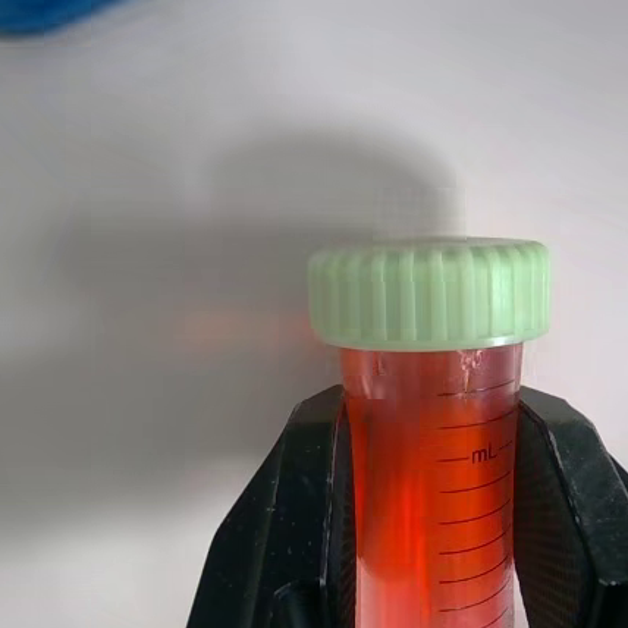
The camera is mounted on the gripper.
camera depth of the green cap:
2.9 in.
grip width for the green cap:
0.5 in.
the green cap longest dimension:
1.3 in.
